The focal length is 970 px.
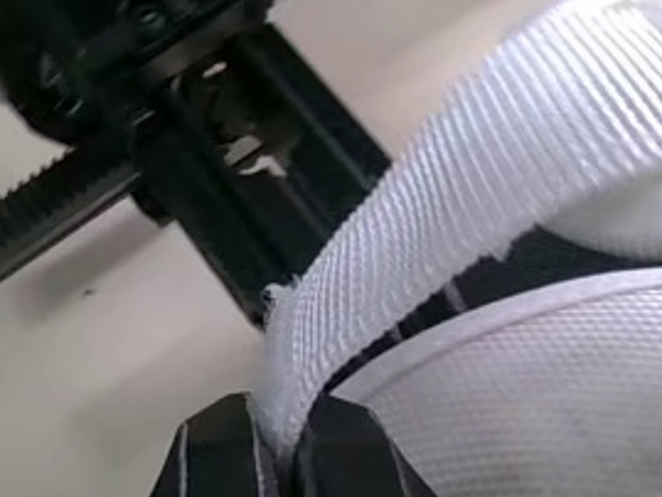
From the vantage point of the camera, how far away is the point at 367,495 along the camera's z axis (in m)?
0.073

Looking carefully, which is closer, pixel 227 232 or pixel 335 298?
pixel 335 298

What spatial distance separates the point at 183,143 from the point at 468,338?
0.063 meters

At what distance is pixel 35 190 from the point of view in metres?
0.156

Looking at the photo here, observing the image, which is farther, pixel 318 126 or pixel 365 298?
pixel 318 126

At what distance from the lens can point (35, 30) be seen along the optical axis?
14.9 centimetres

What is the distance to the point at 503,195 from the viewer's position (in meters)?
0.086

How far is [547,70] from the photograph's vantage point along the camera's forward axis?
0.089 meters

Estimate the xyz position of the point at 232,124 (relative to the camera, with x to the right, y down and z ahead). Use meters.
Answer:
(-0.016, -0.019, 0.153)

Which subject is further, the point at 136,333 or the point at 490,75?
the point at 136,333

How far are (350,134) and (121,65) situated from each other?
36 mm

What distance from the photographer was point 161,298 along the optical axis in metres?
0.209

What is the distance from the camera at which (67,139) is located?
0.170 meters

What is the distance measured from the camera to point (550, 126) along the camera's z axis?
8.7 cm

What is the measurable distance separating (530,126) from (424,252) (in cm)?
1.4

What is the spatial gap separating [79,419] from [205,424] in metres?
0.123

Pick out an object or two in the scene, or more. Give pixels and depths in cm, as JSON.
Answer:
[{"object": "strap", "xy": [574, 129], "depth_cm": 8.7}]

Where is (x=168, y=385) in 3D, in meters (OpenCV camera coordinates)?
(-0.034, 0.028, 0.197)
